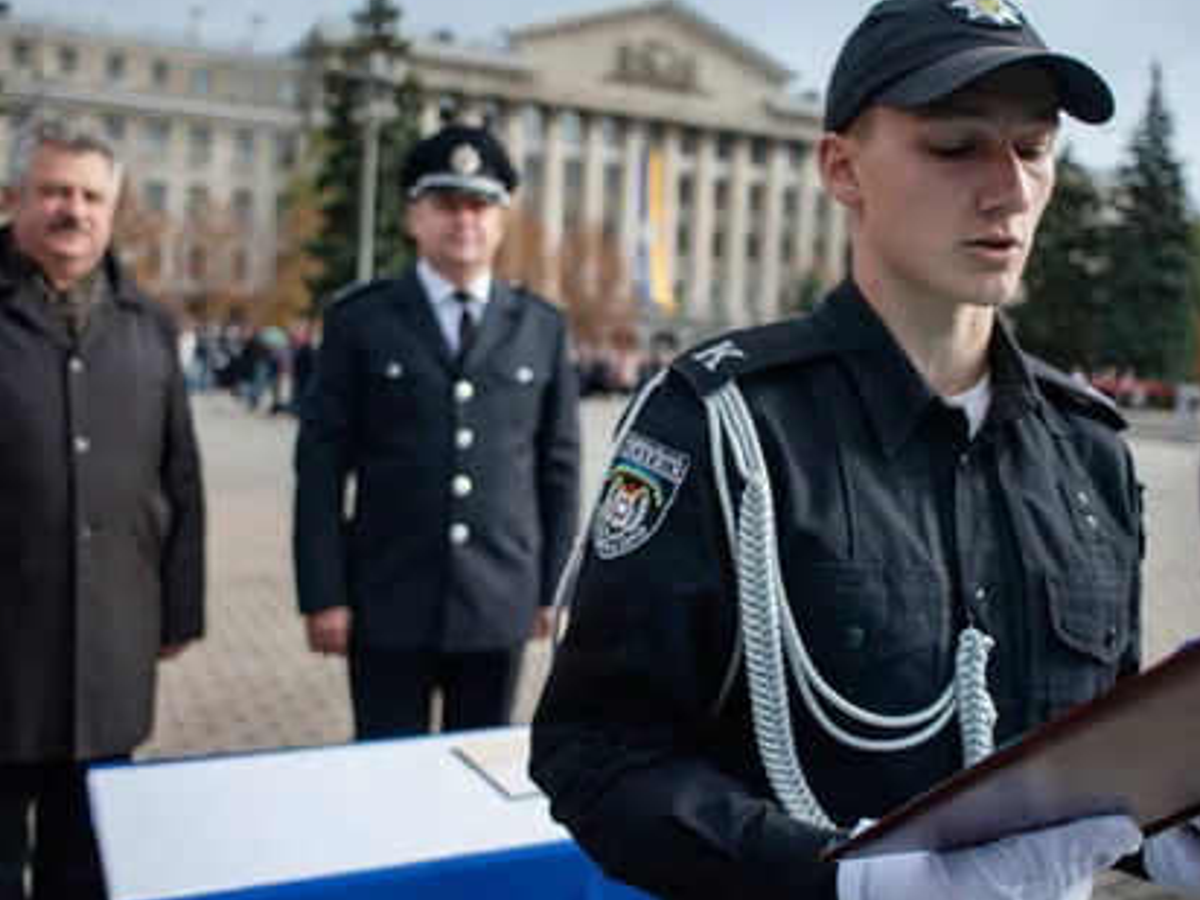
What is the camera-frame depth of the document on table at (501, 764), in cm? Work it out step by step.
Edge pixels: (452, 751), (529, 736)
Physical size parallel to the image plane: about 16.9 cm
Size in pixels = sqrt((529 - 452)^2 + (751 - 736)^2) = 78 px
Focal length: about 1230 px
Depth = focal length * physical size / size in pixels = 1230 * 16.9 / 78 = 266.5 cm
